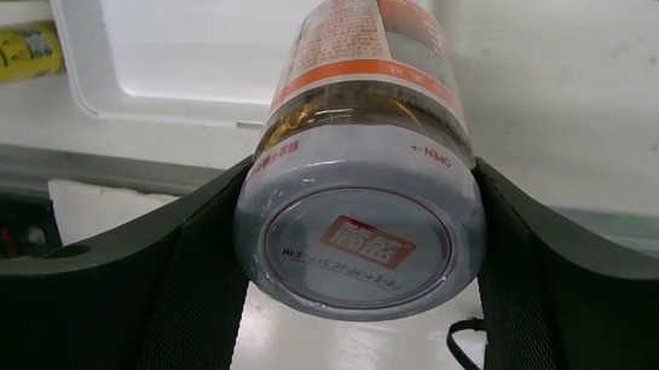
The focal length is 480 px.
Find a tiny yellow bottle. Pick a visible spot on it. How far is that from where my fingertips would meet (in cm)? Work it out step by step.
Where the fingertips would meet: pixel (367, 167), depth ≈ 14.9 cm
Tiny yellow bottle: pixel (30, 50), depth ≈ 35.3 cm
Ahead = object depth − fingertip depth = 35.3 − 14.9 = 20.4 cm
Right of the fingertips ≈ -26.3 cm
Down from the fingertips ≈ -6.5 cm
Straight-line distance = √(ahead² + right² + down²) = √(20.4² + (-26.3)² + (-6.5)²) = 33.9 cm
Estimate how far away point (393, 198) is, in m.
0.102
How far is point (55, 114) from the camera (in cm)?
41.8
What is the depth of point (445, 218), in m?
0.104
